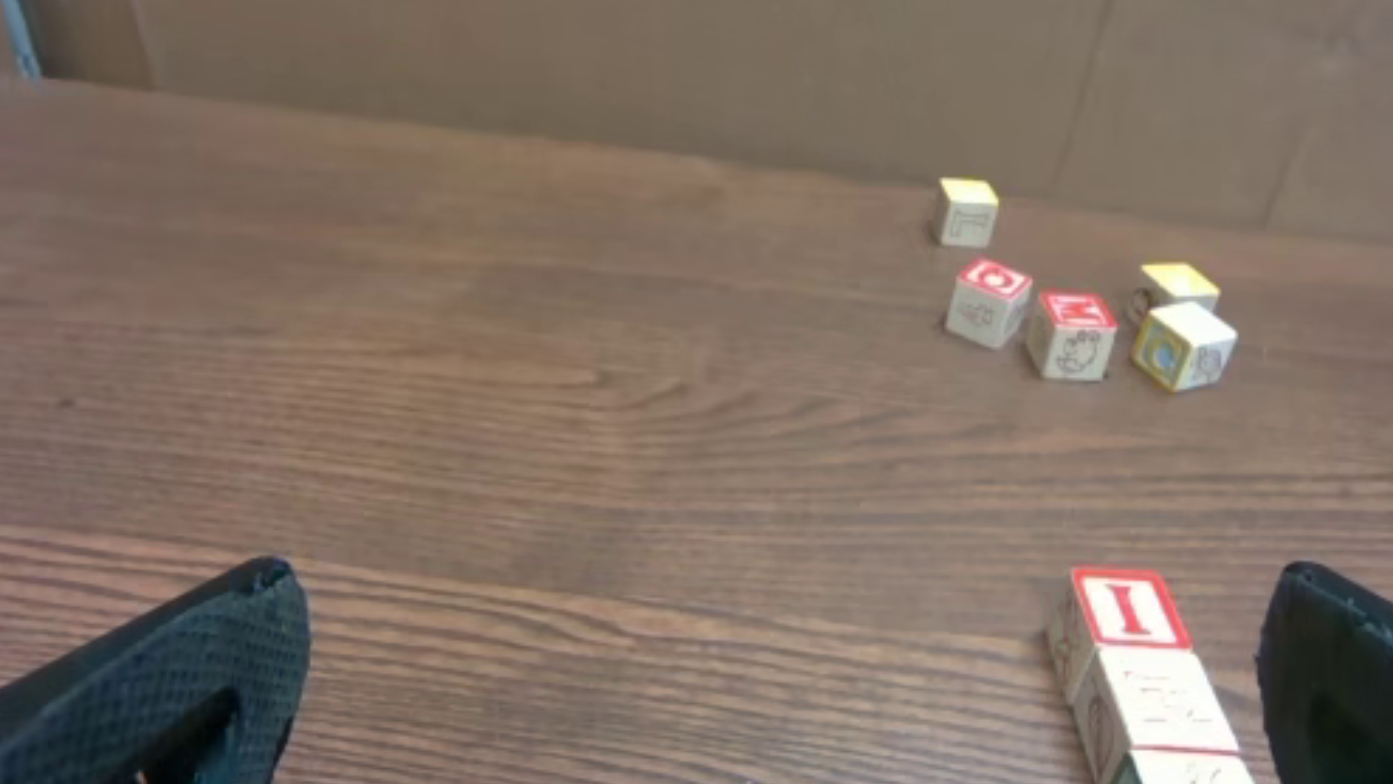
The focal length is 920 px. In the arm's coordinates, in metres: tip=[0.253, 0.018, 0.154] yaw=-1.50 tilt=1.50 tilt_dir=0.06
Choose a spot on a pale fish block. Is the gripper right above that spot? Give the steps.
Pale fish block: pixel (1143, 706)
Where the gripper would land: below the picture
Error right in the picture ≈ 0.120 m
Error up in the picture ≈ 0.093 m
Picture right, in the arm's axes = (cos(yaw), sin(yaw)) = (cos(-1.50), sin(-1.50)) = (0.071, -0.997)
Picture up, in the arm's axes = (-sin(yaw), cos(yaw)) = (0.997, 0.071)
Move = error right * picture right + error up * picture up = 0.120 * (0.071, -0.997) + 0.093 * (0.997, 0.071) = (0.101, -0.113) m
Target = tip + move = (0.253, 0.018) + (0.101, -0.113) = (0.354, -0.095) m
Distance to move = sqrt(0.101^2 + (-0.113)^2) = 0.152 m
Lined up (within 0.02 m)? 0.152 >= 0.02, so no
